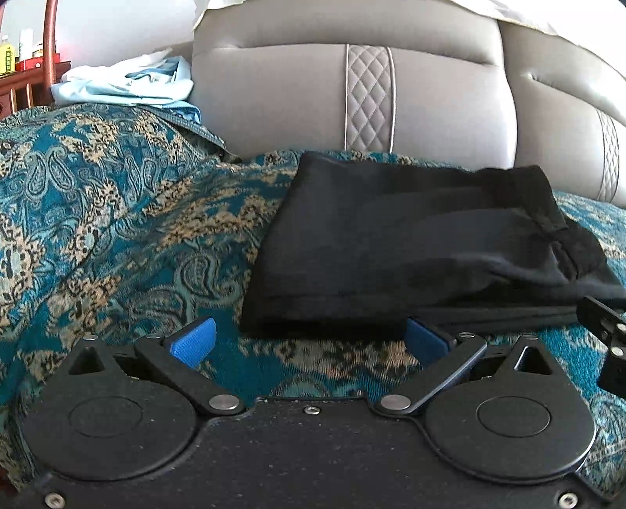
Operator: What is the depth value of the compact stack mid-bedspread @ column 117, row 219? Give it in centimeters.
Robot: About 27.9 centimeters.
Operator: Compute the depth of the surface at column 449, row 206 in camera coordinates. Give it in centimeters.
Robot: About 24.3 centimeters.
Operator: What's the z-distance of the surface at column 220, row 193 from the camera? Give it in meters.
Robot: About 0.343 meters.
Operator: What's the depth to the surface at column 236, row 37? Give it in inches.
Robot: About 18.5 inches.
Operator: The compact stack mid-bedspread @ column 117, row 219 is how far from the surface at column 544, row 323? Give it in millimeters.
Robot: About 410 millimeters.
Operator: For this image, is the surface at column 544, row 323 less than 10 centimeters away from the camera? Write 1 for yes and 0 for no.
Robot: 0
